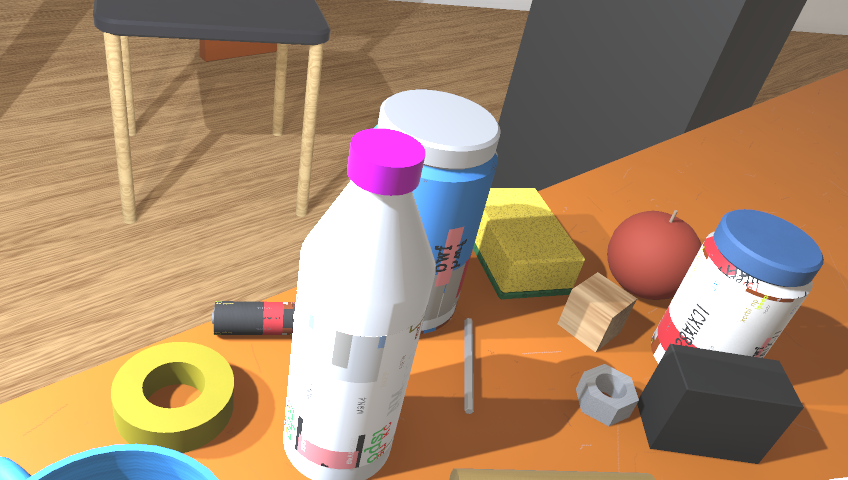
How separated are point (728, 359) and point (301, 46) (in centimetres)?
223.2

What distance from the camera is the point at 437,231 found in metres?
0.40

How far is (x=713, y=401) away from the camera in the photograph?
15.19 inches

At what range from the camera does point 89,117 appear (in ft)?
5.88

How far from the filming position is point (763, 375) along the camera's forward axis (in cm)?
40.1

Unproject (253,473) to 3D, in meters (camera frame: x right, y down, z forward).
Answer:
(-0.089, 0.122, 0.353)

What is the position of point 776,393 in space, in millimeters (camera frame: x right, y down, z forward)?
(204, 89, 391)

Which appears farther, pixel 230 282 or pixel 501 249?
pixel 230 282

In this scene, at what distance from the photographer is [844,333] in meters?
0.55

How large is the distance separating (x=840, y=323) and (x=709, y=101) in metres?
0.81

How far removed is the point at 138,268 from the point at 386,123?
3.801ft

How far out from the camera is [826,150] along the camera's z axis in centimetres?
83.9

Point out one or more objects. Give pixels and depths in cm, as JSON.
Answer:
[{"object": "bottle", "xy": [359, 313], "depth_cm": 28.1}, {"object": "sponge", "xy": [525, 246], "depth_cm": 49.5}]

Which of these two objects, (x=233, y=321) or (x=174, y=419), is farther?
(x=233, y=321)

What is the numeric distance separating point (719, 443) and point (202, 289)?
1.15 metres

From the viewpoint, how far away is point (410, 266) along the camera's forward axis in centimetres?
28.2

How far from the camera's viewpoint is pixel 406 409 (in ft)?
1.33

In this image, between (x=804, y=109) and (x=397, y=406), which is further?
(x=804, y=109)
